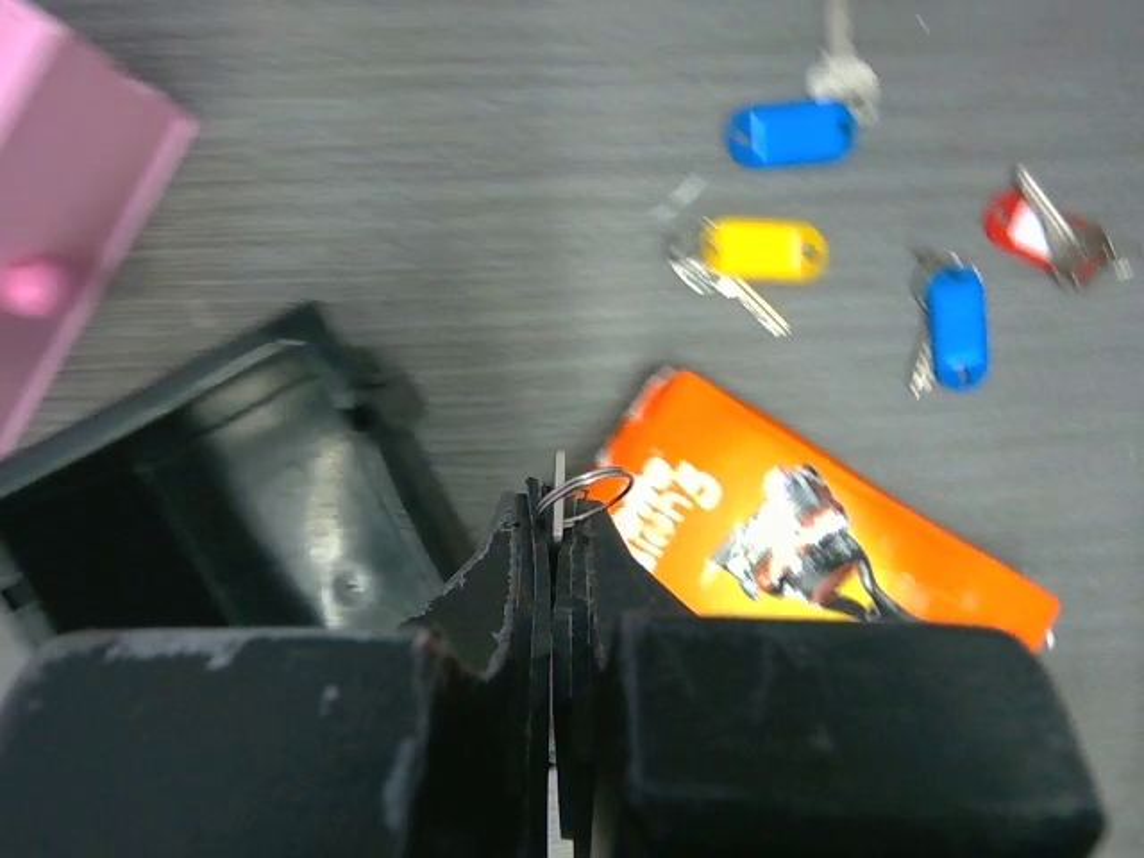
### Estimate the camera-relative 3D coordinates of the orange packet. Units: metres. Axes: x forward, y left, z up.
0.257, -0.064, -0.032

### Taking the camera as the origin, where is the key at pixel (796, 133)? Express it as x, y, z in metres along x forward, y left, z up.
0.260, -0.083, 0.112

